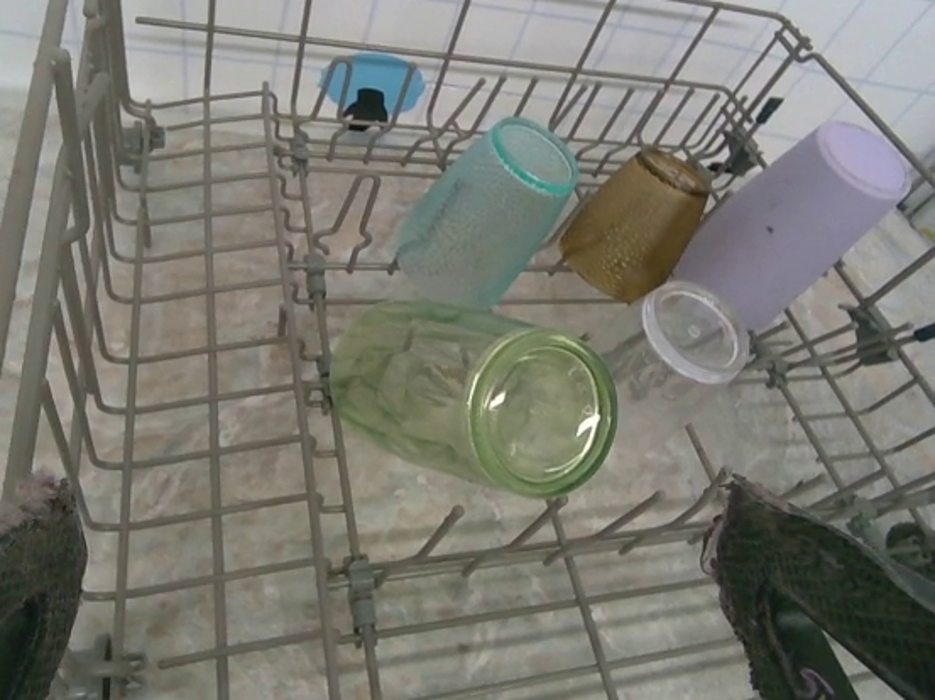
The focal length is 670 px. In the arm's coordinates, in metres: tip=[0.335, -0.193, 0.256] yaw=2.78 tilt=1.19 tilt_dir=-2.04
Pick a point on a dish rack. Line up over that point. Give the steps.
Dish rack: at (215, 230)
Where the gripper would land: below the picture
Error right in the picture ≈ -0.063 m
Error up in the picture ≈ 0.291 m
Picture right, in the arm's axes = (cos(yaw), sin(yaw)) = (cos(2.78), sin(2.78)) = (-0.935, 0.354)
Picture up, in the arm's axes = (-sin(yaw), cos(yaw)) = (-0.354, -0.935)
Move = error right · picture right + error up · picture up = -0.063 · (-0.935, 0.354) + 0.291 · (-0.354, -0.935) = (-0.044, -0.294) m
Goal = tip + move = (0.335, -0.193) + (-0.044, -0.294) = (0.291, -0.487) m
Distance to move = √((-0.044)² + (-0.294)²) = 0.297 m
Already lined up (within 0.02 m)? 0.297 ≥ 0.02, so no
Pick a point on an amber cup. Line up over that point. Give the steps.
Amber cup: at (624, 242)
Where the gripper would land: below the picture
Error right in the picture ≈ 0.185 m
Error up in the picture ≈ 0.249 m
Picture right, in the arm's axes = (cos(yaw), sin(yaw)) = (cos(2.78), sin(2.78)) = (-0.935, 0.354)
Picture up, in the arm's axes = (-sin(yaw), cos(yaw)) = (-0.354, -0.935)
Move = error right · picture right + error up · picture up = 0.185 · (-0.935, 0.354) + 0.249 · (-0.354, -0.935) = (-0.261, -0.167) m
Goal = tip + move = (0.335, -0.193) + (-0.261, -0.167) = (0.074, -0.360) m
Distance to move = √((-0.261)² + (-0.167)²) = 0.310 m
Already lined up (within 0.02 m)? 0.310 ≥ 0.02, so no
